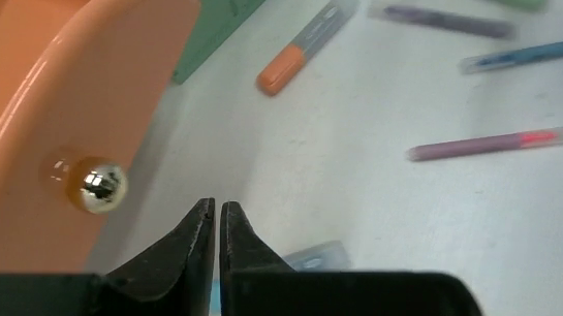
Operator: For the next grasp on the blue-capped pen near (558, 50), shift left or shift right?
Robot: right
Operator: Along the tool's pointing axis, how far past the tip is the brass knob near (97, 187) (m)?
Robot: about 0.008 m
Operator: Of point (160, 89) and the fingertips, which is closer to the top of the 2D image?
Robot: point (160, 89)
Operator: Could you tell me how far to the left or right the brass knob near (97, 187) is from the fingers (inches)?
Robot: left 1.8 in
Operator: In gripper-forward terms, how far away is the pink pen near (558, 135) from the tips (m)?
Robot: about 0.135 m
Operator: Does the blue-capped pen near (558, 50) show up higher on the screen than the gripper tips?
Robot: yes
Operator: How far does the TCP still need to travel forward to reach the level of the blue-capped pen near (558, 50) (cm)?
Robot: about 19.8 cm
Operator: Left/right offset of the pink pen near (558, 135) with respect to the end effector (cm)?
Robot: right 25.8 cm
